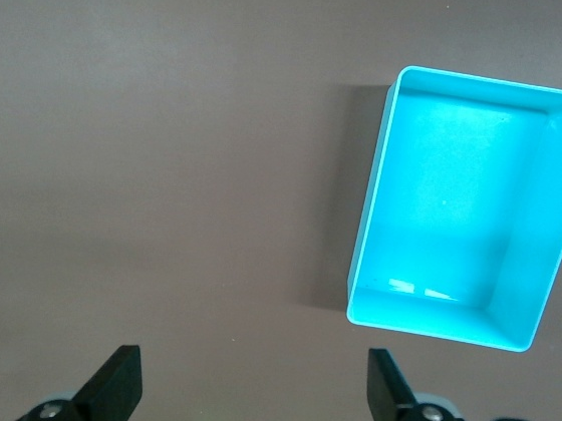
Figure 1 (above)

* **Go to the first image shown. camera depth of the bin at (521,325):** 50.4 centimetres.
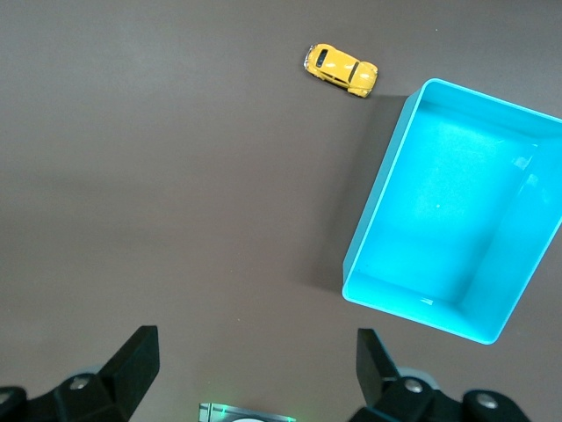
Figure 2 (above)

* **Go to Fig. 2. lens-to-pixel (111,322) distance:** 65.4 centimetres.
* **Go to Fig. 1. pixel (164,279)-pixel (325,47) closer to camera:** Pixel (325,47).
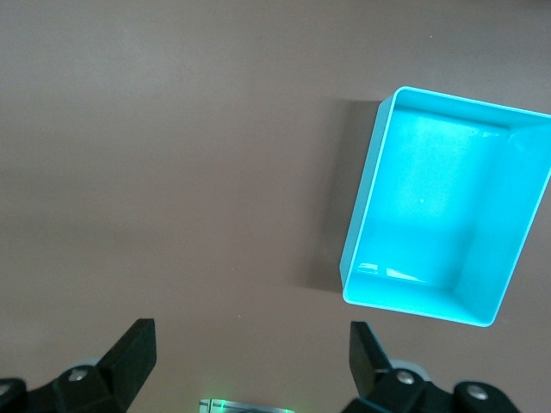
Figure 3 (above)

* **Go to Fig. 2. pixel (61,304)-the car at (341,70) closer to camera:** The car at (341,70).
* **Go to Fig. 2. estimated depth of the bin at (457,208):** 55.5 centimetres.
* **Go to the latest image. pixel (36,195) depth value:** 58.6 centimetres.
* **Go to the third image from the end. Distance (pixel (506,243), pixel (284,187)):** 33.8 centimetres.
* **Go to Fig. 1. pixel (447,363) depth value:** 61.5 centimetres.
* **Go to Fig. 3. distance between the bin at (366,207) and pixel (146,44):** 42.6 centimetres.
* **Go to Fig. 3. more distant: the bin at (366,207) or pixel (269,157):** Pixel (269,157).
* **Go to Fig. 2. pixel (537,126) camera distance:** 46.1 centimetres.
